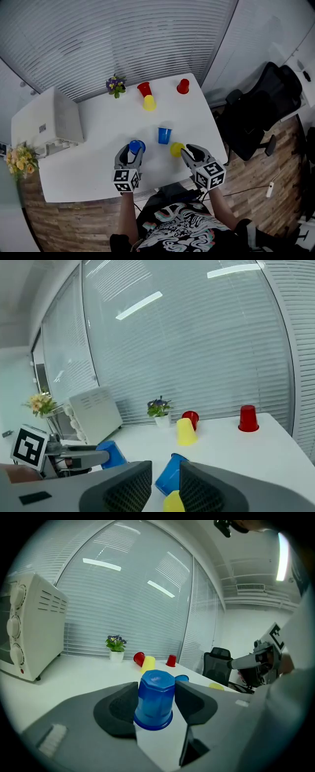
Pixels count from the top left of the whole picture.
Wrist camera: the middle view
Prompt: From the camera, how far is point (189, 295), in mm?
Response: 484 mm

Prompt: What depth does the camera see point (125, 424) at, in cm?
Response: 73.7 cm

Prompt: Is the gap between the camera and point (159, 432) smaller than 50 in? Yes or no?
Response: Yes

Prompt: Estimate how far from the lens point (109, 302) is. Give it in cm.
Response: 68.4 cm

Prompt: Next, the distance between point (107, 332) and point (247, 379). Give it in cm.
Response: 82.1 cm

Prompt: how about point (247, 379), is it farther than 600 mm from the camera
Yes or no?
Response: No

